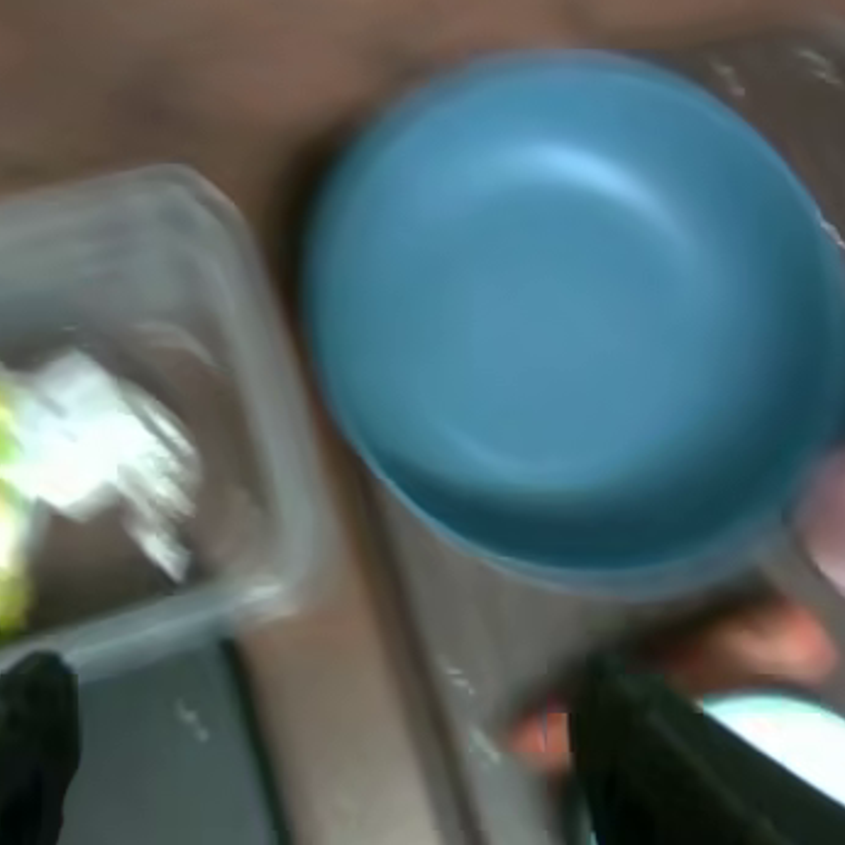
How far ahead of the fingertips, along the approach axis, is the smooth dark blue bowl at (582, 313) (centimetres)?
About 25.3 centimetres, forward only.

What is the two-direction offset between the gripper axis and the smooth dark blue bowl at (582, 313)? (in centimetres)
It's 11.3 centimetres right and 4.0 centimetres down in the gripper's frame.

